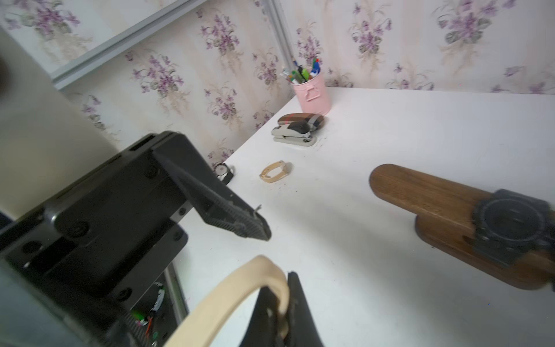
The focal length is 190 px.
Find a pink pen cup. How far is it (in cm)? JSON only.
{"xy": [311, 92], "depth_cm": 55.3}
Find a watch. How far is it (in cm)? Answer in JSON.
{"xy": [228, 175], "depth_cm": 58.3}
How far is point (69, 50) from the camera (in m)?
0.443
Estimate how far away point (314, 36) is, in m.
0.660
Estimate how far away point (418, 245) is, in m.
0.285
